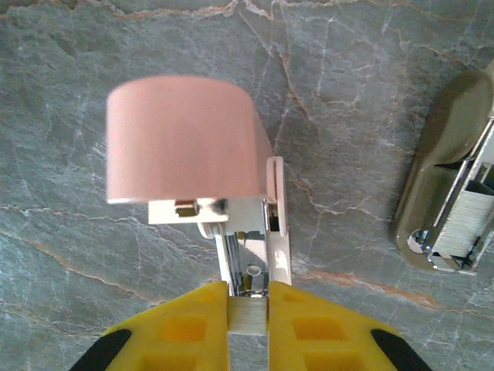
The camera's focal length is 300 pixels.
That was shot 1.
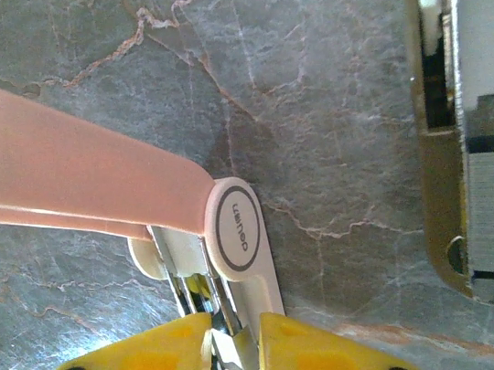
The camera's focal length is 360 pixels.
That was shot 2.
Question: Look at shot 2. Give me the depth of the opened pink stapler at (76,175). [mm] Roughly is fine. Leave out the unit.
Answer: 53

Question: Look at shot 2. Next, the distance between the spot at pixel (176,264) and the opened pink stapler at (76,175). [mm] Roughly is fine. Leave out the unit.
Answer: 47

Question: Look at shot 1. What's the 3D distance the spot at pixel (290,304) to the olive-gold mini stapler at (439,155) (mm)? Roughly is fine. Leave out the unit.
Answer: 62

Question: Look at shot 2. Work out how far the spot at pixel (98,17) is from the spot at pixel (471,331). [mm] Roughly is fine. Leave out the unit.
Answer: 132

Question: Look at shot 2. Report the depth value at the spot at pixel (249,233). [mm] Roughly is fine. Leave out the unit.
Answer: 93

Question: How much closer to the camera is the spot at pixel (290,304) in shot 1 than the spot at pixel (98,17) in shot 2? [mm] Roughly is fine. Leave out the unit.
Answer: 33

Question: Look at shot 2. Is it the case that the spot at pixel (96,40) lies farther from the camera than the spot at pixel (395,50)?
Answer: yep

